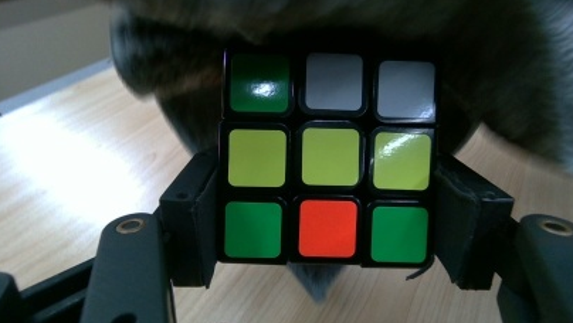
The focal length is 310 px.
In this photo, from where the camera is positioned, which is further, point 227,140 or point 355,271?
point 355,271

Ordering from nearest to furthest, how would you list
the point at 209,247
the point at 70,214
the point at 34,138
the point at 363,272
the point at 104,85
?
the point at 209,247, the point at 363,272, the point at 70,214, the point at 34,138, the point at 104,85

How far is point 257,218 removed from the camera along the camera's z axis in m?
0.085

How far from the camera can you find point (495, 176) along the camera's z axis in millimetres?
213

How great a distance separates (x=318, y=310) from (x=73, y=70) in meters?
1.635

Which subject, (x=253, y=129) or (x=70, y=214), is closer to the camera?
(x=253, y=129)

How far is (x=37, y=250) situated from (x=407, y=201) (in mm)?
240

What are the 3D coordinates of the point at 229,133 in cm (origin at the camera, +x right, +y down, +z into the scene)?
(-1.6, -0.8, 8.4)

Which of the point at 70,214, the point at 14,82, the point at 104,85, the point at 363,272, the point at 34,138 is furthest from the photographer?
the point at 14,82

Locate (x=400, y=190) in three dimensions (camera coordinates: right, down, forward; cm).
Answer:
(3.1, 0.8, 8.4)

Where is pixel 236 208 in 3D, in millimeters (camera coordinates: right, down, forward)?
(-14, 13, 86)

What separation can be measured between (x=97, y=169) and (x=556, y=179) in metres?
0.352

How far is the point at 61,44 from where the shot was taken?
131.0 centimetres

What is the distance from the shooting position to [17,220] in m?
0.230

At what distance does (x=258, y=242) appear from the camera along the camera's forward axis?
3.38 inches

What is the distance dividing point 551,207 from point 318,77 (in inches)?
7.63

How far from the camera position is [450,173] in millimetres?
80

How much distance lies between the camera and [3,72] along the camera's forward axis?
1.168m

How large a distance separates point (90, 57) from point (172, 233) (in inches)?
66.60

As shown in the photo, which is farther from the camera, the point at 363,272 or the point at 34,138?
the point at 34,138

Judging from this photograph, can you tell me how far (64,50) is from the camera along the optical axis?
1.325 m

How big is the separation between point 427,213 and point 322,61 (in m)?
0.050

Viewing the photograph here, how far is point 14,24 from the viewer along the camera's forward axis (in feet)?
3.822
